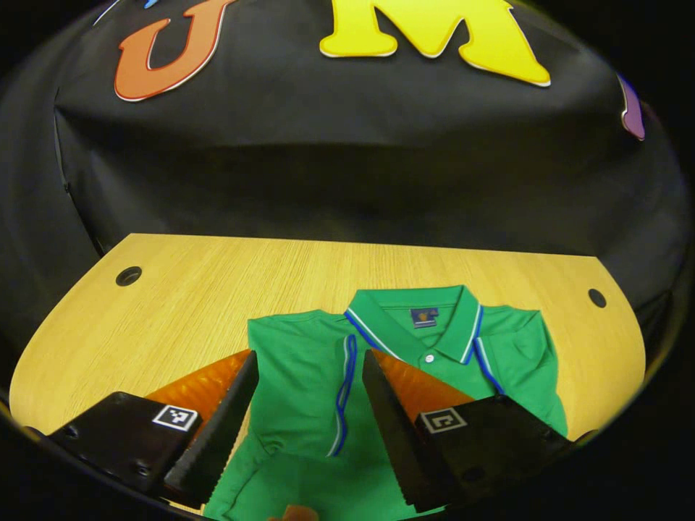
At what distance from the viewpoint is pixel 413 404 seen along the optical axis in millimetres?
79

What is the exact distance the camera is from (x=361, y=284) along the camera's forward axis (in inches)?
12.72

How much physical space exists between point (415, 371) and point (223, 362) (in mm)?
110

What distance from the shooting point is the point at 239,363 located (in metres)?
0.113

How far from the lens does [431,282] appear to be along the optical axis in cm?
33.3

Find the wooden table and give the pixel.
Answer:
(186, 297)

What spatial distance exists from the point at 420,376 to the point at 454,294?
9.04 inches

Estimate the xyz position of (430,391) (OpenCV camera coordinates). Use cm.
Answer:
(4.2, 6.9, 8.8)

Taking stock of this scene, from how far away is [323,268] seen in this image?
34.2cm

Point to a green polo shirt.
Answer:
(309,362)

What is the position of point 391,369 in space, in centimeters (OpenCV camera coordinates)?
(2.7, 6.8, 11.6)

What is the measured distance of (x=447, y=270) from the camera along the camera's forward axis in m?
0.353

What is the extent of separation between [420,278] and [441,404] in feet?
0.895

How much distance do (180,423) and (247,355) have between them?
86mm

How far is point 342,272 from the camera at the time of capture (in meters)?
0.338

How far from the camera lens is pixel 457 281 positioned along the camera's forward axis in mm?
338

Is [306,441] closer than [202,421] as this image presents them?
No
